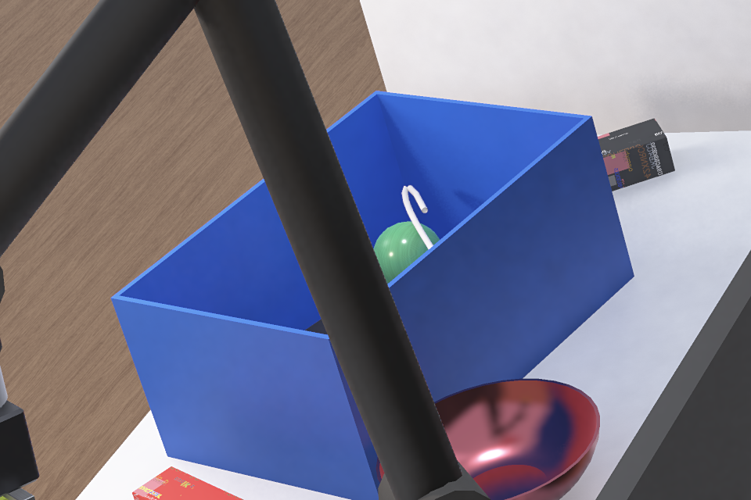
Operator: How far do you reckon the spot at pixel <151, 343> is from the spot at pixel <311, 185>? Use feet.
Robot: 1.7 feet.
Operator: What's the 3D distance the spot at pixel <612, 411> to the spot at pixel <130, 365>? Use feet.
Robot: 7.3 feet.
Operator: Ranking the spot at pixel <508, 399> and the spot at pixel <311, 185> by distance from the camera, which comes out farther?
Robot: The spot at pixel <508, 399>.
Operator: So how far away from us is the spot at pixel <592, 448> in this picture? Use feet.
Robot: 8.3 feet.
Operator: Q: distance between the spot at pixel <131, 155> and the spot at pixel <508, 399>? Use feet.
Robot: 9.6 feet.
Operator: What's the extra depth of the spot at pixel <131, 155> beyond the spot at pixel <151, 343>? Use feet.
Robot: 9.1 feet.
Operator: So how far away from us is the spot at pixel <612, 411> in this picture? Use feet.
Robot: 8.7 feet.
